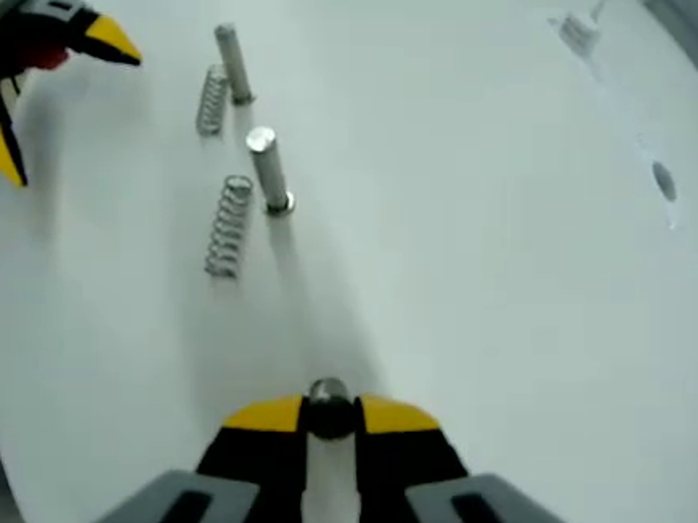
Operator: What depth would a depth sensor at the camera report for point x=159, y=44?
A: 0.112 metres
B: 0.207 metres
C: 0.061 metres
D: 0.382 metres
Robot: B
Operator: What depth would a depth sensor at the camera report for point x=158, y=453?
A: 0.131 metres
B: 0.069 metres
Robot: A
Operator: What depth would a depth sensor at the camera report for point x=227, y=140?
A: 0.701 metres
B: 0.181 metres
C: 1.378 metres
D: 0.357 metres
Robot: B
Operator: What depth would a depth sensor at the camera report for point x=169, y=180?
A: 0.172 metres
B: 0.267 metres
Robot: A
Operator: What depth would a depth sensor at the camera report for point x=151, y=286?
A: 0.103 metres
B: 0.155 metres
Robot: B
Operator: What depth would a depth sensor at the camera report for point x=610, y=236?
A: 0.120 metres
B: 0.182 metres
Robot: B
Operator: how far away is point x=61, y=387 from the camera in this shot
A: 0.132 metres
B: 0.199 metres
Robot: A
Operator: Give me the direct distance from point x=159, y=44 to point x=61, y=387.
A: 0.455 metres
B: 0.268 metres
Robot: B
